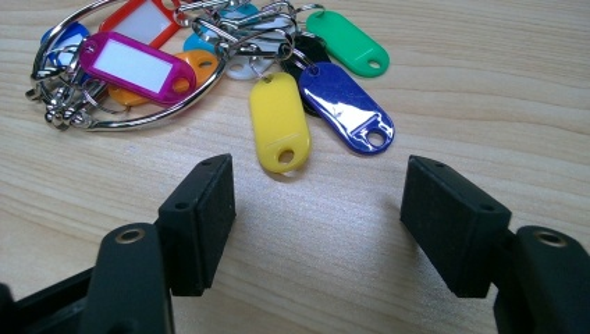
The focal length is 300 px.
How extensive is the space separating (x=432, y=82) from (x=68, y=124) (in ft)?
0.52

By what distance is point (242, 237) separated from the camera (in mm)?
105

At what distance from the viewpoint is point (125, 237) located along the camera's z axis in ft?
0.20

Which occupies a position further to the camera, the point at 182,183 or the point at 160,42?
the point at 160,42

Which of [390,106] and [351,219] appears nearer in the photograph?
[351,219]

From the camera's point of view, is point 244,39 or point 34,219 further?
point 244,39

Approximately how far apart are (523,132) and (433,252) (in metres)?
0.09

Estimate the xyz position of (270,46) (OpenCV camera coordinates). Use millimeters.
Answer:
(-11, -54, 135)

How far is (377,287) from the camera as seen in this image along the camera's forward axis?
3.88 inches

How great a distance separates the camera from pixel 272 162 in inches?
4.47

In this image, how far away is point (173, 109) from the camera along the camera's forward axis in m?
0.12

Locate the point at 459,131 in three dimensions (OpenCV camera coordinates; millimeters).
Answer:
(70, -15, 127)

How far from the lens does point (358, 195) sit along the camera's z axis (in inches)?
4.44

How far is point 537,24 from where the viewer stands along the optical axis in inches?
6.25

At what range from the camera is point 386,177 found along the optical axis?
116 mm

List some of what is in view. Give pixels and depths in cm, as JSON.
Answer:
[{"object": "yellow tag", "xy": [278, 121], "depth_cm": 11.8}, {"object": "blue tag", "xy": [345, 107], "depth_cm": 12.3}]

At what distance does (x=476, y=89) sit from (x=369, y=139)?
2.38 inches

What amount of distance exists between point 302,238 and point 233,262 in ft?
0.08
